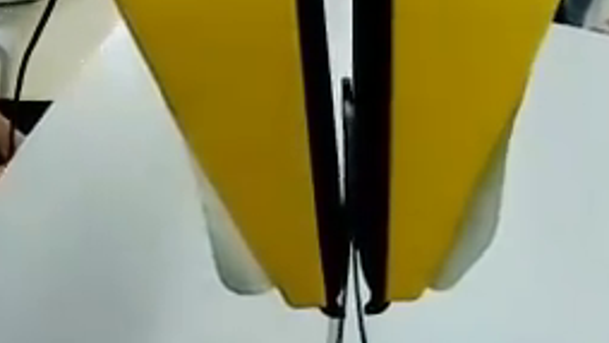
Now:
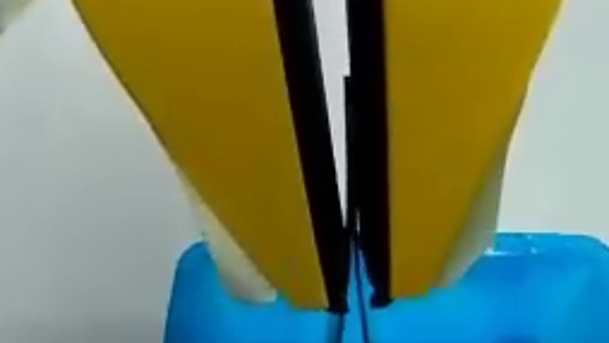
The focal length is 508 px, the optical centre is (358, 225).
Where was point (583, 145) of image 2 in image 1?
[589, 262]
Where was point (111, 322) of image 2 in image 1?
out of view
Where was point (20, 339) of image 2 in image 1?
out of view
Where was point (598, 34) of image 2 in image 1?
[600, 148]
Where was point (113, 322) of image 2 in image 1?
out of view
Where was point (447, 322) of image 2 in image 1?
out of view
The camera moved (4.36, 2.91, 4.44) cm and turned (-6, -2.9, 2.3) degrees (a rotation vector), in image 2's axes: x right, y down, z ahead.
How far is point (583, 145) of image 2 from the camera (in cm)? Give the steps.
Same point in image 1: (589, 262)
Lens distortion: too large to triangulate
Depth by eye ≈ 24.9 cm
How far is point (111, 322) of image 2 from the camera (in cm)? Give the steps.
Same point in image 1: out of view, so can't triangulate
Depth by eye ≈ 16.8 cm
